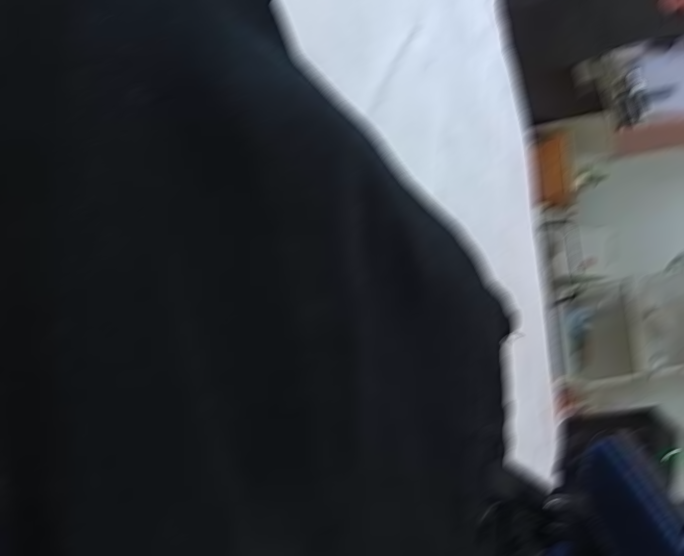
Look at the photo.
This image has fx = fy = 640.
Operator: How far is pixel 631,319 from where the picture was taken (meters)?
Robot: 2.25 m
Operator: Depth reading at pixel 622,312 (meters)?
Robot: 2.28 m
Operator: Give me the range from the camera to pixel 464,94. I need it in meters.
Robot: 0.75 m
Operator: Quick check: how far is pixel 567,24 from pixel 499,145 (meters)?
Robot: 1.24 m
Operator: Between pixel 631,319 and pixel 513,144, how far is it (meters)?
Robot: 1.51 m
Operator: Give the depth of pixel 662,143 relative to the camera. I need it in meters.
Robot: 2.46 m
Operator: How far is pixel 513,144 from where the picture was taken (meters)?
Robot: 1.03 m
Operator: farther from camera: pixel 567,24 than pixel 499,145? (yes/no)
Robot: yes
